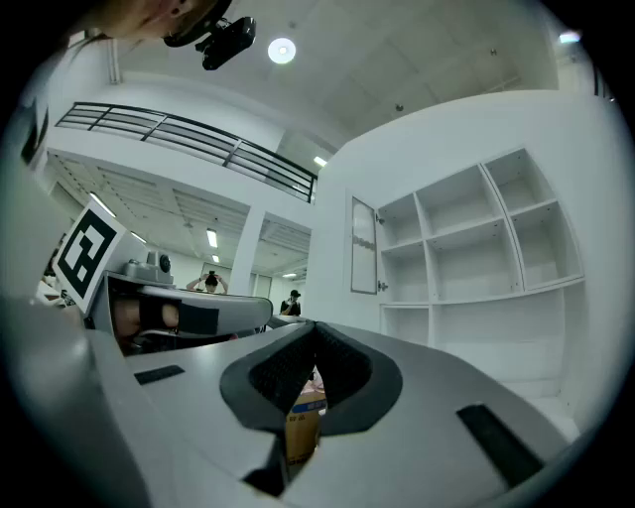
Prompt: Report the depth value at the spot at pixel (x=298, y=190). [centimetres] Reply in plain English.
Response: In this image, the depth of the spot at pixel (x=298, y=190) is roughly 248.2 centimetres.

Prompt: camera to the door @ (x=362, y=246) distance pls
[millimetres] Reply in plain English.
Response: In camera coordinates, the door @ (x=362, y=246) has a depth of 793 millimetres.

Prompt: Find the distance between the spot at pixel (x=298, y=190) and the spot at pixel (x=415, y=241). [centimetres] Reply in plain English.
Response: The direct distance between the spot at pixel (x=298, y=190) and the spot at pixel (x=415, y=241) works out to 221.8 centimetres.

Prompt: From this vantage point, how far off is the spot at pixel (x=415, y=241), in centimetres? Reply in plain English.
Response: The distance between the lens and the spot at pixel (x=415, y=241) is 70.7 centimetres.

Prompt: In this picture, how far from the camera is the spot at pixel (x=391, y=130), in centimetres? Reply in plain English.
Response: Looking through the camera, the spot at pixel (x=391, y=130) is about 130.9 centimetres away.

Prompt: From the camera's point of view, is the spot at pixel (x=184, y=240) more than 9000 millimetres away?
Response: no

